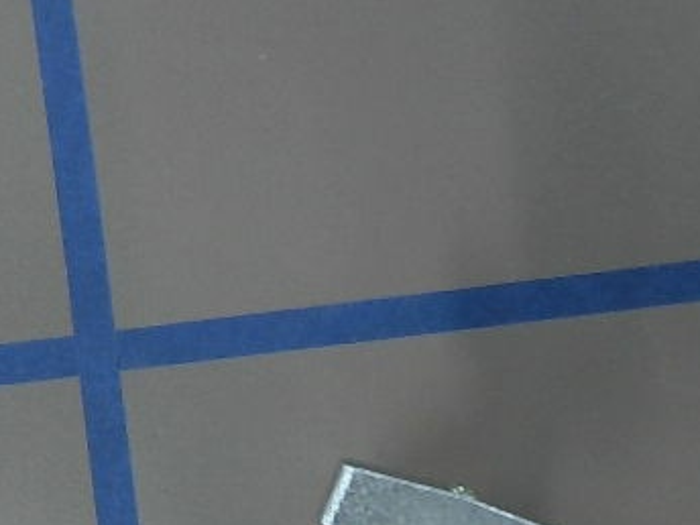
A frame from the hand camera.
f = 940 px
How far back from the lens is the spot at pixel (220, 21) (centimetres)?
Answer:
Looks like 23.2 cm.
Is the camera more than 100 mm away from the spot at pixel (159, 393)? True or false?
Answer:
true
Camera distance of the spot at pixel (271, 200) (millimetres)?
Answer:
Depth: 234 mm.
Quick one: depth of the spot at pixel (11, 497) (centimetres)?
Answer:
23.7 cm from the camera.
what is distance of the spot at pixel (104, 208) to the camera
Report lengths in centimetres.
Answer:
About 23.4 cm.
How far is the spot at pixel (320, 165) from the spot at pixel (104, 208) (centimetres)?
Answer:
Approximately 5.5 cm.
